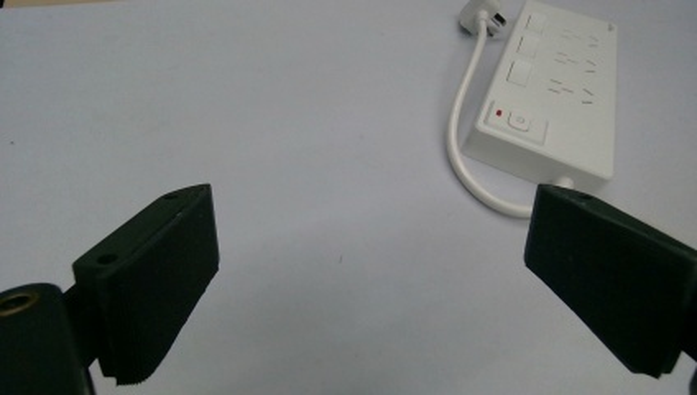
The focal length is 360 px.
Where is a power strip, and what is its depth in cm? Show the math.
Pixel: (553, 99)
Edge pixels: (492, 79), (613, 115)
Size in pixels = sqrt((613 - 492)^2 + (115 - 79)^2) = 126 px
Physical size ≈ 8.5 cm
Distance = focal length * physical size / size in pixels = 360 * 8.5 / 126 = 24.3 cm
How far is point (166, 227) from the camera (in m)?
0.074
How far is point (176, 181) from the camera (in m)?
0.210
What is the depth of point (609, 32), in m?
0.316
